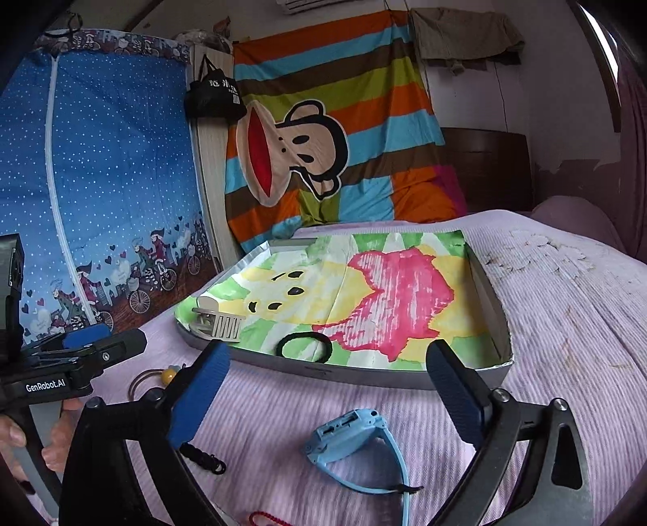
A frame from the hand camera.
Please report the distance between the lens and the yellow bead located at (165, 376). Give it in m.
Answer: 0.193
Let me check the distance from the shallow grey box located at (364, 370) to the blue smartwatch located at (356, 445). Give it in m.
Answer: 0.059
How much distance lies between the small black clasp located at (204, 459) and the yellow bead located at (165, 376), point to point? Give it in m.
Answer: 0.099
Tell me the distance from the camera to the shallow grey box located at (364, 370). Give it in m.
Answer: 0.178
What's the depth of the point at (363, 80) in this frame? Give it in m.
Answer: 1.214
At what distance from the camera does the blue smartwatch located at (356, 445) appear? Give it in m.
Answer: 0.139
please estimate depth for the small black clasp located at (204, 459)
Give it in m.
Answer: 0.132
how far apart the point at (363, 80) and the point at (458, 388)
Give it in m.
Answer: 1.708
